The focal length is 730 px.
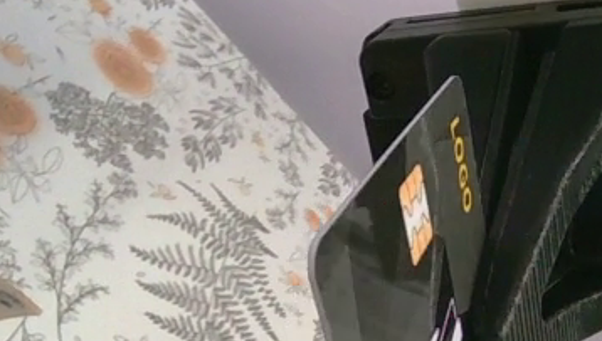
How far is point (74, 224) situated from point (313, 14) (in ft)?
1.18

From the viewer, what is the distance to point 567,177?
12.2 cm

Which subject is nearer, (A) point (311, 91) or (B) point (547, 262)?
(B) point (547, 262)

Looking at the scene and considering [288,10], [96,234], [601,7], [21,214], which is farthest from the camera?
[288,10]

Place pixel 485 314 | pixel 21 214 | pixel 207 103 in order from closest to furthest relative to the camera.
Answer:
1. pixel 485 314
2. pixel 21 214
3. pixel 207 103

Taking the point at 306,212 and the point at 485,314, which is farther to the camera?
the point at 306,212

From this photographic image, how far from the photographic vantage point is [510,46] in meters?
0.15

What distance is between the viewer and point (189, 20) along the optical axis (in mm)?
569

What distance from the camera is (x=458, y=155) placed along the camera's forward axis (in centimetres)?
10.7

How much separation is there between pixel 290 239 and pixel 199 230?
8.3 cm

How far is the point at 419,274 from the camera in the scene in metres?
0.09

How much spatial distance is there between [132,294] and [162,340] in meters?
0.03

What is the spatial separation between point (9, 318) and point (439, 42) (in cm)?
21.5

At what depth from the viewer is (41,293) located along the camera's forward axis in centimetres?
32.1

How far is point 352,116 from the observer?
0.68m

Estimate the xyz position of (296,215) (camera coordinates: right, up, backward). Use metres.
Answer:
(-0.001, -0.032, -0.512)

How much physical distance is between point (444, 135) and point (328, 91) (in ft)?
1.90

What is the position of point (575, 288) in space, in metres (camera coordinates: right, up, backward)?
(0.056, -0.024, -0.141)

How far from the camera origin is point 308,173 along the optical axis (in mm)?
563

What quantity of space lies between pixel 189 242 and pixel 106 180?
5.5cm

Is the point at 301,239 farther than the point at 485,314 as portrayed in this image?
Yes

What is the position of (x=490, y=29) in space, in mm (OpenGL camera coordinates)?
(41, 30, -156)

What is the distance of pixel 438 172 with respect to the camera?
0.326 ft
